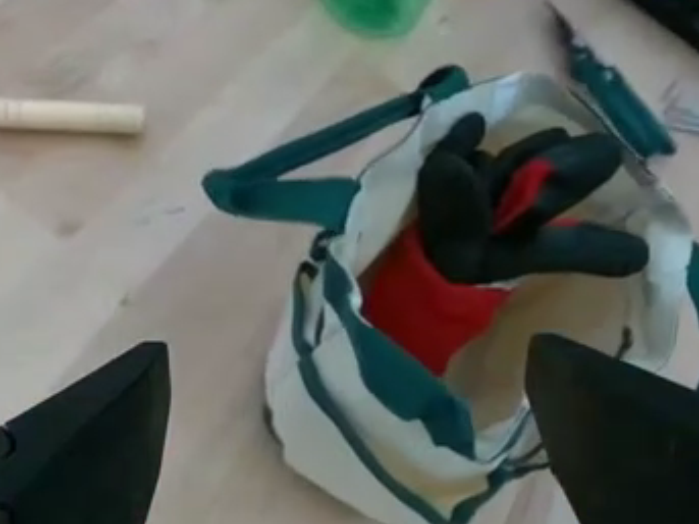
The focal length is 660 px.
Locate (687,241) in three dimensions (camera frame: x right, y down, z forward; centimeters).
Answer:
(14.8, -0.9, 30.5)

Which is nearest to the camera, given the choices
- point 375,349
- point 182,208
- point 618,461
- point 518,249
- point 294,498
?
point 618,461

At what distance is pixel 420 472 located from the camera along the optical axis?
23.8cm

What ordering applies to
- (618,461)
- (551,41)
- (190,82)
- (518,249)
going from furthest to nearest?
(551,41)
(190,82)
(518,249)
(618,461)

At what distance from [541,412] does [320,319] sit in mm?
150

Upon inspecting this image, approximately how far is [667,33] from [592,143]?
0.428 metres

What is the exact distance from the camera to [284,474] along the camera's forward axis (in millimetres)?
335

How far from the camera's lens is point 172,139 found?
1.286 feet

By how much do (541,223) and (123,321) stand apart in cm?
21.0

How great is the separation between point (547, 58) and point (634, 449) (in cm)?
53.8

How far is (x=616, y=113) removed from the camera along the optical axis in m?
0.552

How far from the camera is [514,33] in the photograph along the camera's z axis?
1.855 feet

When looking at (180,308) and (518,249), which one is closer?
(518,249)

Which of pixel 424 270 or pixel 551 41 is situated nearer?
pixel 424 270

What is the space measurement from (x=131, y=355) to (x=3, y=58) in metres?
0.349

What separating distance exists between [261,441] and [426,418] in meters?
0.137

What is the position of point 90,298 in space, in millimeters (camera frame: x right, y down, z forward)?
(-135, 19, 331)

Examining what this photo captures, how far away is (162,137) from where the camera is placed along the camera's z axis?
0.390 metres

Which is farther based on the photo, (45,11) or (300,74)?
(300,74)

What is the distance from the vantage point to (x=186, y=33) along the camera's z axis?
1.416 ft

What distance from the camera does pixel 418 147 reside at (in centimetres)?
28.3

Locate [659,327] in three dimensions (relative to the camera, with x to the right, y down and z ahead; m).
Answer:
(0.128, 0.027, 0.290)

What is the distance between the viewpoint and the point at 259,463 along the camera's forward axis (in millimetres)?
332
